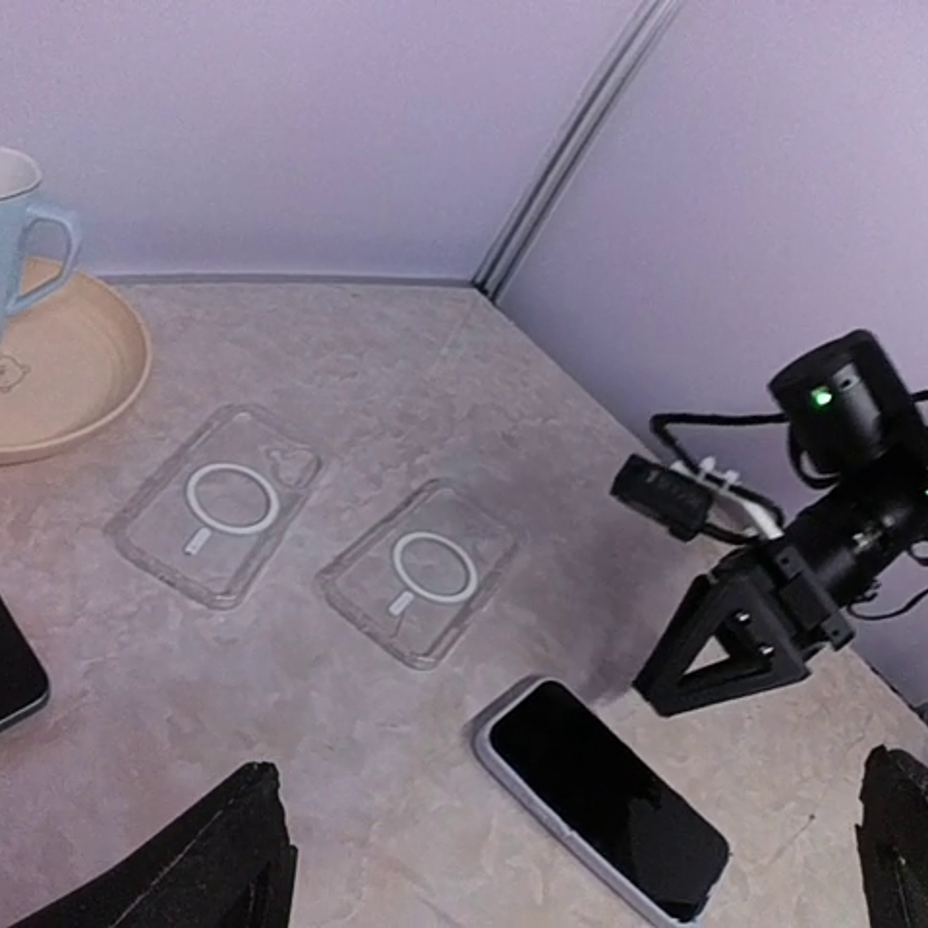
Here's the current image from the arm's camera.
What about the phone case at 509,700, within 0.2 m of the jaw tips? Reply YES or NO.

NO

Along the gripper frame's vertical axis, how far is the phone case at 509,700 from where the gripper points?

0.182 m down

